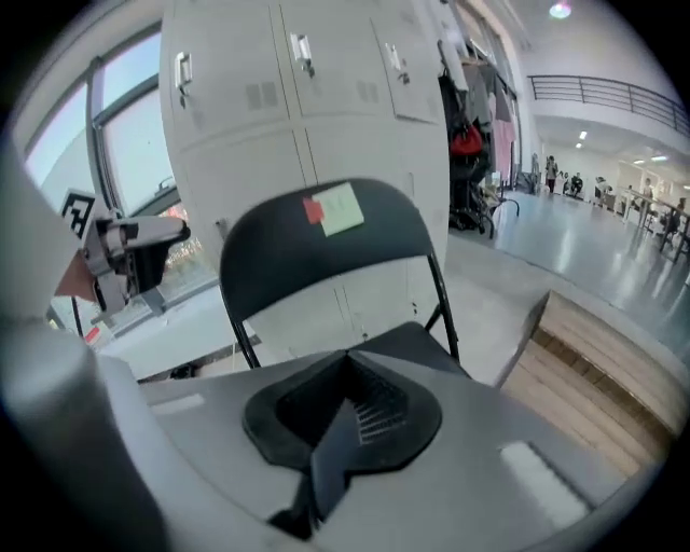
<question>Please report the distance between the lens and pixel (221, 335). Roughly is fine.</question>
<answer>90 cm</answer>
<question>How much distance lies between pixel (464, 302) and pixel (361, 132), point to point? Roughly is fine.</question>
<answer>119 cm</answer>
<question>Guess how far pixel (437, 225) is from the lens. Roughly is fine.</question>
<answer>65 cm</answer>
